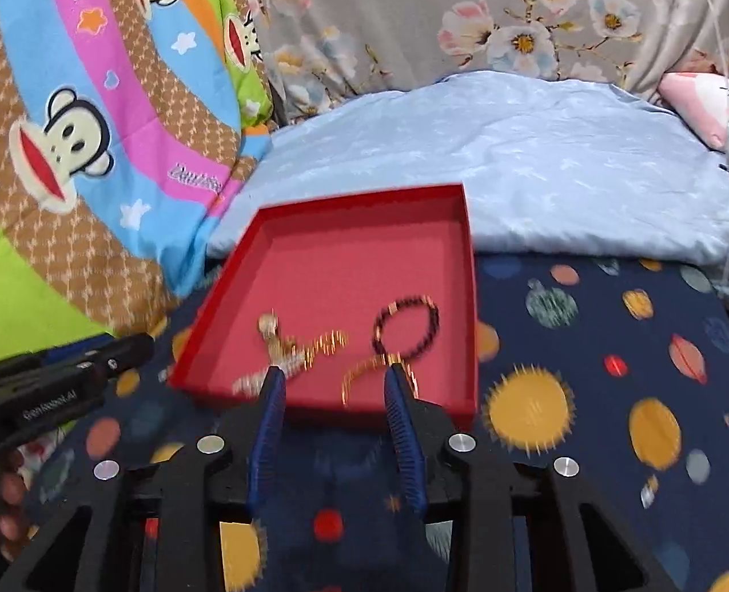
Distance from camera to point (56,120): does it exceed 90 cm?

No.

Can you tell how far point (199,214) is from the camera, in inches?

~19.7 in.

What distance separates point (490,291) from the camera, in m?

~0.333 m.

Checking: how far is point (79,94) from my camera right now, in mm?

~377 mm.

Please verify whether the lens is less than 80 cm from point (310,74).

No.

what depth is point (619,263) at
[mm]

~322 mm.

